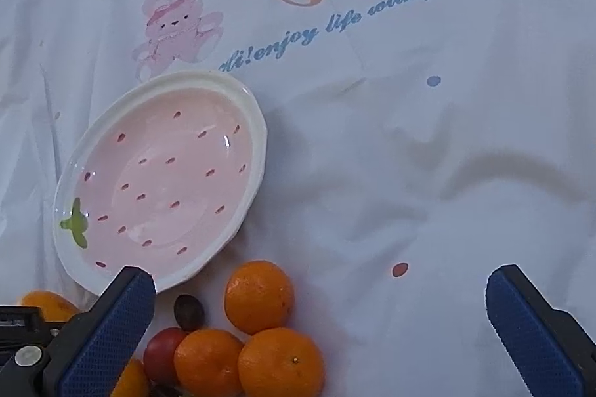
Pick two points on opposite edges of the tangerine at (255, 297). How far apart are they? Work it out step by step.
Real span ~ 3.8 cm
Opposite edges: (224, 297), (294, 297)
Span in pixels = 294 - 224 = 70 px
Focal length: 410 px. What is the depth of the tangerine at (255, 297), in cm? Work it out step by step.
Distance from the camera = focal length * real span / span in pixels = 410 * 3.8 / 70 = 22.3 cm
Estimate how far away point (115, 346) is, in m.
0.08
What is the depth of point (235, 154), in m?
0.30
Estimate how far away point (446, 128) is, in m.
0.25
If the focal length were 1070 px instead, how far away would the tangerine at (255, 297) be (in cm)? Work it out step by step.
Distance from the camera = focal length * real span / span in pixels = 1070 * 3.8 / 70 = 58.1 cm
